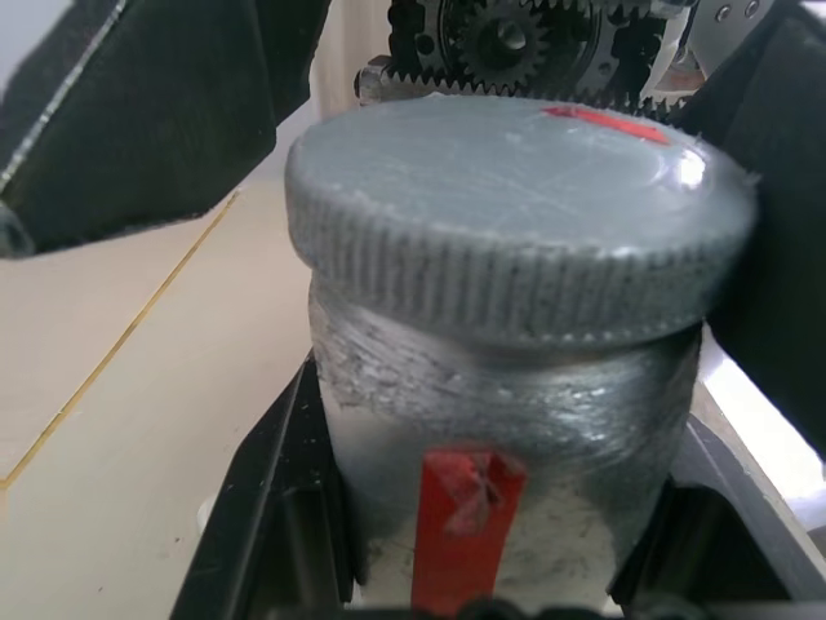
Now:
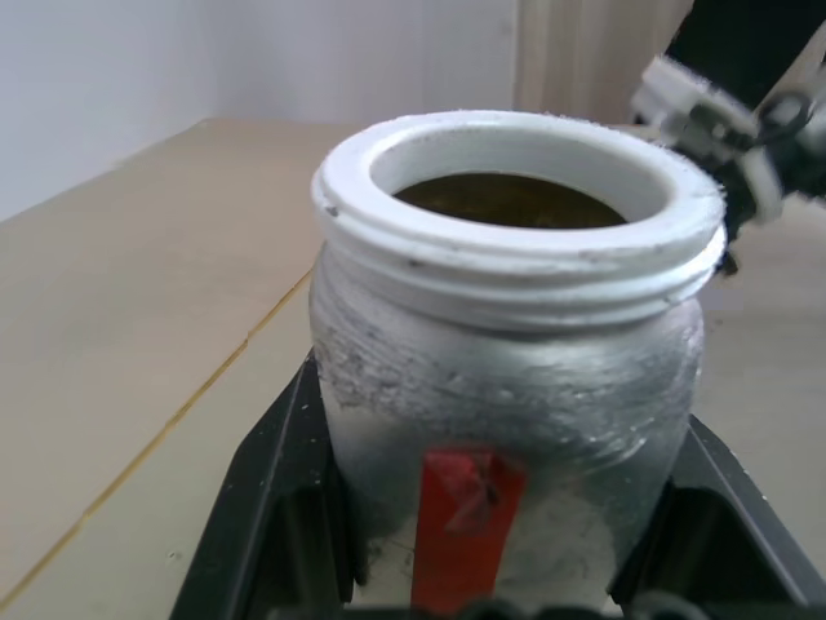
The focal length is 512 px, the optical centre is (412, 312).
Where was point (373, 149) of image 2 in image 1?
moved
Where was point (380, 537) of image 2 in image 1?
on the gripper
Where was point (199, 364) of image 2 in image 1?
out of view
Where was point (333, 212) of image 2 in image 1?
moved
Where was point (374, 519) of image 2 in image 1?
on the gripper
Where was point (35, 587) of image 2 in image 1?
out of view
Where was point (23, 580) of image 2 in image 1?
out of view
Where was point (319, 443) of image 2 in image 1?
on the gripper
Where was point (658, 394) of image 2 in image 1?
on the gripper
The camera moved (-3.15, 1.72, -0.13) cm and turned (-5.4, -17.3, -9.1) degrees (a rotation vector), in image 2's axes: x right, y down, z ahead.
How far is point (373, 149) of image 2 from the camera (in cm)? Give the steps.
Match in image 1: it moved, so can't triangulate
Depth by eye ≈ 6.0 cm
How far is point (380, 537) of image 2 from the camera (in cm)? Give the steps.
Match in image 1: it moves with the camera, so can't triangulate
Depth by eye ≈ 6.3 cm
